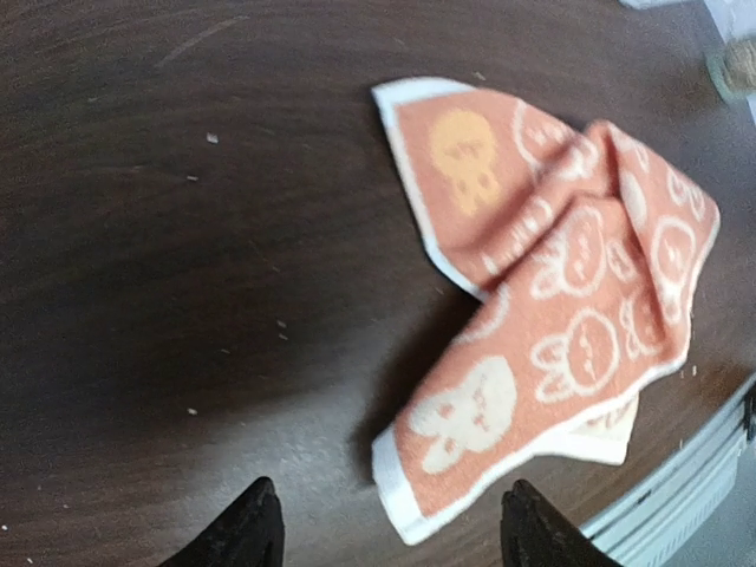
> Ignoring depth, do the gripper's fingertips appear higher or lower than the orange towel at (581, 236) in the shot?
The gripper's fingertips are lower in the shot.
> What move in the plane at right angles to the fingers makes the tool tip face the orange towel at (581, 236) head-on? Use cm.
10.2 cm right and 3.4 cm up, then it's aligned.
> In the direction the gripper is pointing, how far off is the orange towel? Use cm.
13.0 cm from the fingertips.
